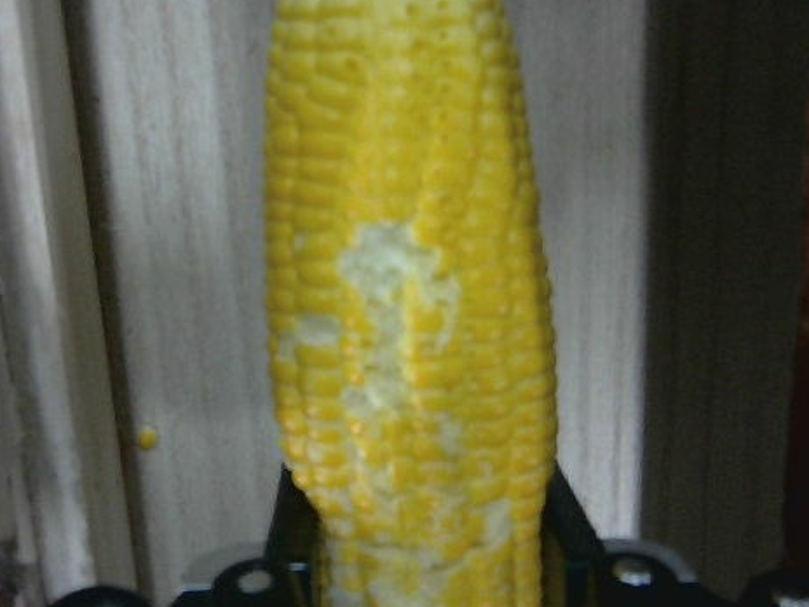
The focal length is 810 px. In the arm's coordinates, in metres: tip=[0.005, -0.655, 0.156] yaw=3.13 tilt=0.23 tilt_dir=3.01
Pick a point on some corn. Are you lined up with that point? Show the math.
Corn: pixel (410, 323)
Spot straight below the gripper: (417, 504)
Gap right in the image ≈ -0.011 m
Gap up in the image ≈ 0.047 m
Image right, in the arm's axes = (cos(yaw), sin(yaw)) = (cos(3.13), sin(3.13)) = (-1.000, 0.012)
Image up, in the arm's axes = (-sin(yaw), cos(yaw)) = (-0.012, -1.000)
Move = gap right × image right + gap up × image up = -0.011 × (-1.000, 0.012) + 0.047 × (-0.012, -1.000) = (0.010, -0.047) m
Goal = tip + move = (0.005, -0.655) + (0.010, -0.047) = (0.015, -0.702) m
Distance to move = √(0.010² + (-0.047)²) = 0.048 m
Lined up (within 0.02 m)? 0.048 ≥ 0.02, so no
